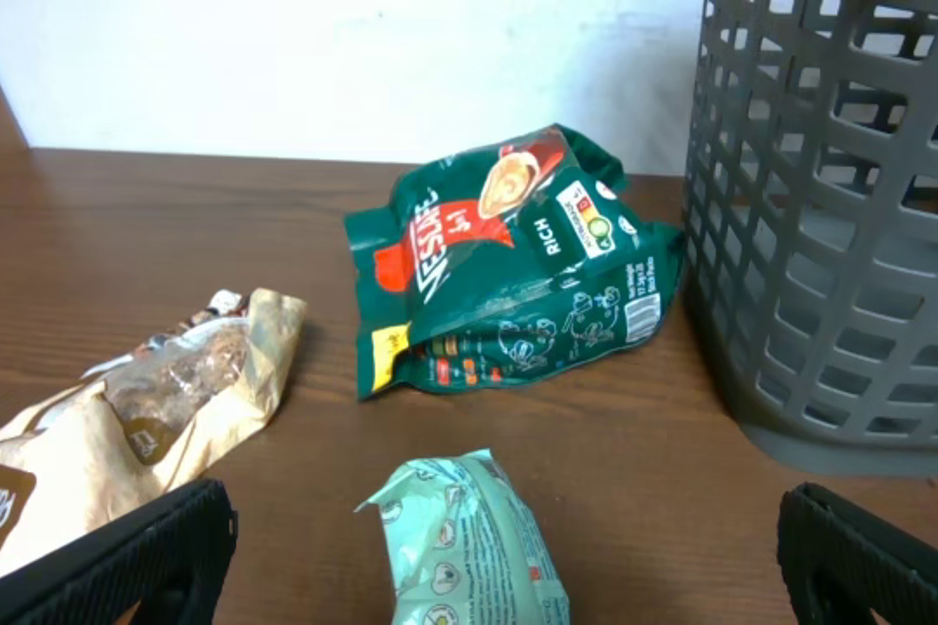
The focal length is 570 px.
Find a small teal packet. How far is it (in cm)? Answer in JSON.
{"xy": [475, 575], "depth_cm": 20.1}
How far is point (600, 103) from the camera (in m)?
0.565
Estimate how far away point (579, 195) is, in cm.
32.1
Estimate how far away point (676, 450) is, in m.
0.307
